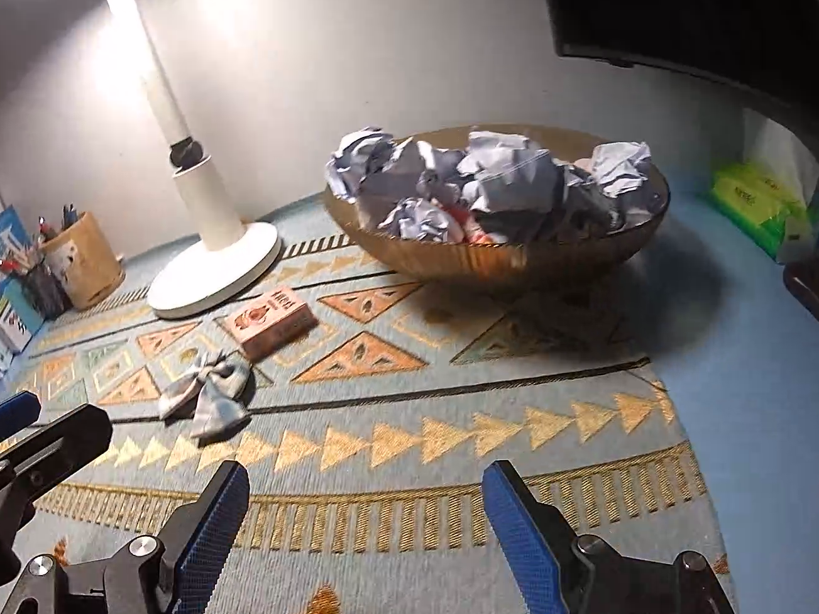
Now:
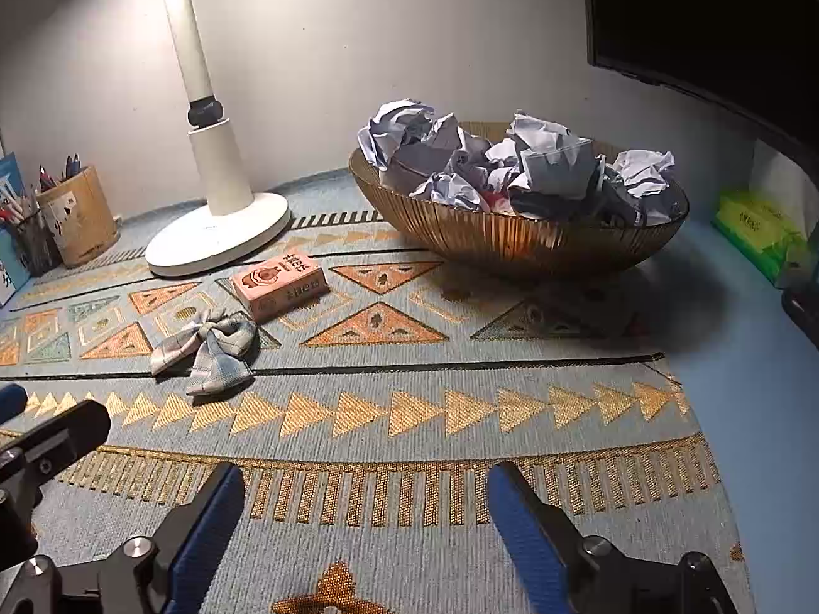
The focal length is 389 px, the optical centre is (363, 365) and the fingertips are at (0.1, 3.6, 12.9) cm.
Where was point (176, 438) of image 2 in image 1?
[185, 478]
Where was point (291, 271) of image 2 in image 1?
[279, 309]
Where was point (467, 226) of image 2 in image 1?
[433, 255]
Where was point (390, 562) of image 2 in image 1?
[370, 585]
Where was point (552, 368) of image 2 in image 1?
[530, 386]
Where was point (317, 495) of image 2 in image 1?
[307, 526]
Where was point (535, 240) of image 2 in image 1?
[500, 262]
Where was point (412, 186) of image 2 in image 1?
[382, 215]
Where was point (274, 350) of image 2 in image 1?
[267, 389]
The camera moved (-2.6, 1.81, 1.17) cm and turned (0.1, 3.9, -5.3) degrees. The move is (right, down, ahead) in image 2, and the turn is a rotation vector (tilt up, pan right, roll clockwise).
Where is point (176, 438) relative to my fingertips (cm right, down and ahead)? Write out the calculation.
Same point in image 1: (185, 478)
Lens distortion: too large to triangulate
Depth ~ 19.2 cm
Right of the camera ~ -10.2 cm
Down from the camera ~ 4.0 cm
From the fingertips = (right, down, depth) - fingertips = (-10.2, 4.0, 19.2) - (0.1, 3.6, 12.9) = (-10.3, 0.4, 6.3) cm
Between the fingers? no
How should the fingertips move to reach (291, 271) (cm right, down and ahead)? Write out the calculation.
Same point in image 1: (279, 309)
Lens distortion: small
Corrected for the turn = (279, 309) rotated by (-0.1, -3.9, 5.3) degrees = (257, 300)
Disparity in x = 257 - 291 = -34 px
Pixels from centre = 257 - 363 = -106 px
Depth = (focal length * move right - pixels from centre * move ahead) / disparity = (389 * (-2.6) - (-106) * 1.17) / (-34) = (-1011.4 - (-124.02)) / (-34) = -887.38 / (-34) = 26.1 cm
Right of the camera ~ -4.9 cm
Down from the camera ~ -6.5 cm
From the fingertips = (right, down, depth) - fingertips = (-4.9, -6.5, 26.1) - (0.1, 3.6, 12.9) = (-5.0, -10.1, 13.2) cm
Between the fingers? no
